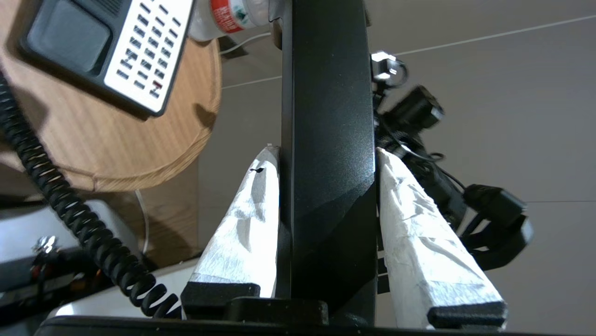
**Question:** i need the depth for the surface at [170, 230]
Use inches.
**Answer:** 47.3 inches

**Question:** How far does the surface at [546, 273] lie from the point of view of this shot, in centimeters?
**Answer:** 83.1 centimeters

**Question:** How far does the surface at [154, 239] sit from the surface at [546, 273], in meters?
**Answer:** 1.259 meters

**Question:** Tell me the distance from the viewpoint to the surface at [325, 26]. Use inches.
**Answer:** 4.4 inches

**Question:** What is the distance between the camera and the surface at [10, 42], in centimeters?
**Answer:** 27.0 centimeters

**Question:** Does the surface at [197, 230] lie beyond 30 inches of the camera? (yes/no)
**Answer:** yes

